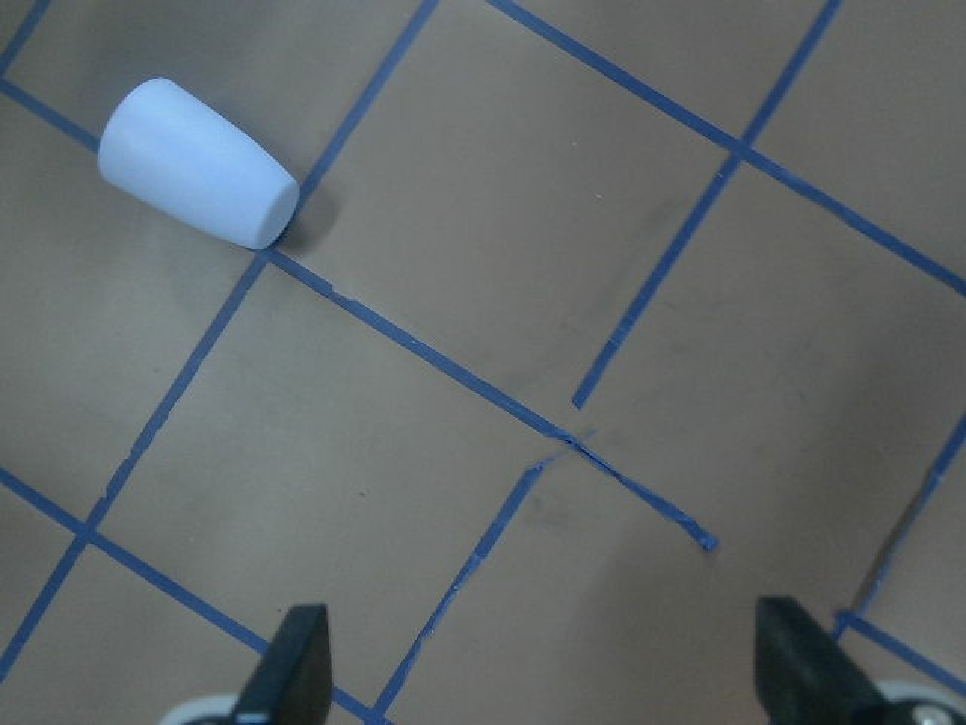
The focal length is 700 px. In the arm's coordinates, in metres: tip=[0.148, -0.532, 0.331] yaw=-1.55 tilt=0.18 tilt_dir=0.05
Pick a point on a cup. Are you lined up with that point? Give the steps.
Cup: at (169, 150)
Spot straight below the gripper: (512, 482)
Offset right in the picture ≈ -0.207 m
Offset up in the picture ≈ 0.215 m
Picture right, in the arm's axes = (cos(yaw), sin(yaw)) = (cos(-1.55), sin(-1.55)) = (0.021, -1.000)
Picture up, in the arm's axes = (-sin(yaw), cos(yaw)) = (1.000, 0.021)
Move = offset right × picture right + offset up × picture up = -0.207 × (0.021, -1.000) + 0.215 × (1.000, 0.021) = (0.211, 0.212) m
Target = tip + move = (0.148, -0.532) + (0.211, 0.212) = (0.359, -0.320) m
Length of the move = √(0.211² + 0.212²) = 0.299 m
Lined up (within 0.02 m)? 0.299 ≥ 0.02, so no
